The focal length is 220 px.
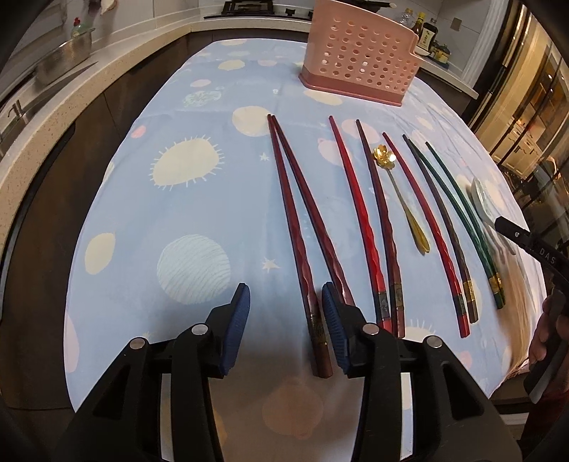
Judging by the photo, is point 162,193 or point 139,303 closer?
point 139,303

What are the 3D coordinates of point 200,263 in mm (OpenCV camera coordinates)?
(-54, 21, 131)

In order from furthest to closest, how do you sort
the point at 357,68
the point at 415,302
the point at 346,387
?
the point at 357,68, the point at 415,302, the point at 346,387

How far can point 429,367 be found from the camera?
0.161 feet

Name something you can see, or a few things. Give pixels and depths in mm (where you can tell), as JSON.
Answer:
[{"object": "gold flower-headed spoon", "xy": [402, 195], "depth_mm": 186}, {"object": "brown chopstick", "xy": [448, 225], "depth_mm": 175}, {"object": "sink", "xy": [21, 106]}]

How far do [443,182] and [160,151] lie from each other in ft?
1.01

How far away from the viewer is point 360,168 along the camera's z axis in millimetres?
194

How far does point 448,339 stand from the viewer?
0.399ft

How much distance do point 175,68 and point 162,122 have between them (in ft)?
1.75

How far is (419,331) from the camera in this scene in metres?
0.12

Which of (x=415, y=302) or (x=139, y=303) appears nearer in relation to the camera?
(x=139, y=303)

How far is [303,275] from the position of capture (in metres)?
0.14

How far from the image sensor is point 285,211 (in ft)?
0.52

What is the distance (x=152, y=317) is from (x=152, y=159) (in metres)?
0.14

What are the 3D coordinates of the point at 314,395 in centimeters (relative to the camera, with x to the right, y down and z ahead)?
(1.7, 9.6, 10.0)

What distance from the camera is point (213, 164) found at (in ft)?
0.56

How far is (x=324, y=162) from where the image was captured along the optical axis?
0.19m

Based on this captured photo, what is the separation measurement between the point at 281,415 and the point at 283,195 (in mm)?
150
